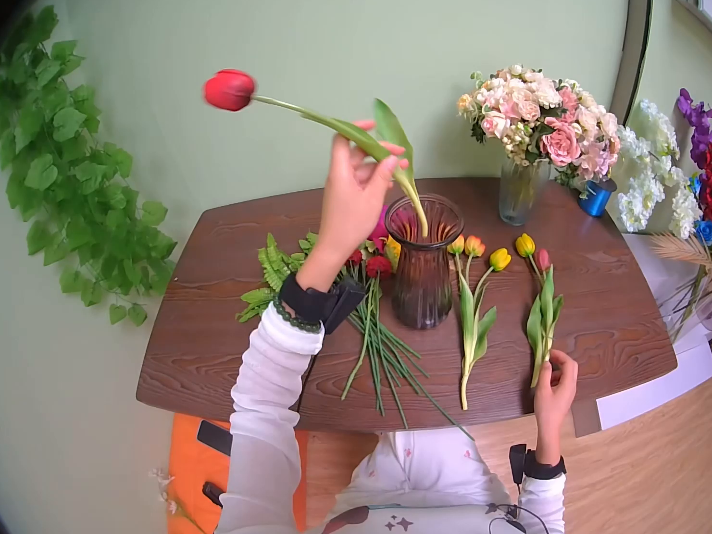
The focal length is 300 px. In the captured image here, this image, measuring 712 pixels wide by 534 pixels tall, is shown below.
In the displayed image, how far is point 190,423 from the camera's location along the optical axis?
2.521 feet

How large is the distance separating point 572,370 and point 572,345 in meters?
0.100

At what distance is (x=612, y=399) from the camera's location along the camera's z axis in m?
0.668

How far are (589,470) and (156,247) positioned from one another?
174.9 cm

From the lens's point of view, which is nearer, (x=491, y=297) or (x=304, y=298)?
(x=304, y=298)

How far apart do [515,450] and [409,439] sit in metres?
0.203

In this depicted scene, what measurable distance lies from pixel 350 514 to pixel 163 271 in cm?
78.1

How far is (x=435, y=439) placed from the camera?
46.9 centimetres

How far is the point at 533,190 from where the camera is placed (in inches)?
20.04

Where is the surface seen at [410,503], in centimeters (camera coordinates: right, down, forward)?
(8.1, 39.8, 37.4)

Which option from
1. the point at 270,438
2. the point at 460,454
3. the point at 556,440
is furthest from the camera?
the point at 460,454

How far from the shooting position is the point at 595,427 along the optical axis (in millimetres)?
685

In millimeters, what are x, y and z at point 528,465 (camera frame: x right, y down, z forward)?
(260, 306, 320)

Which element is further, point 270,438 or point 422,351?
point 422,351

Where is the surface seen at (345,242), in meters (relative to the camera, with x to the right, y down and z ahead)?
(-0.010, -0.023, 0.277)

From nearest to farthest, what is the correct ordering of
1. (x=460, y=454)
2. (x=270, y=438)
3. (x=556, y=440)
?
(x=270, y=438) < (x=556, y=440) < (x=460, y=454)

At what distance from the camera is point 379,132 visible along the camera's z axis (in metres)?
0.322

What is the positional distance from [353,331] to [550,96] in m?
0.494

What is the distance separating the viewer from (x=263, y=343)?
29.3 cm

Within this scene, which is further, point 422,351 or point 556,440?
point 422,351

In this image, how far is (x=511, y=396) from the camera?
1.261 feet

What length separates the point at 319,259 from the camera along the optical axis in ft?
0.918

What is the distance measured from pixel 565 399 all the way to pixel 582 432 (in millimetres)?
853
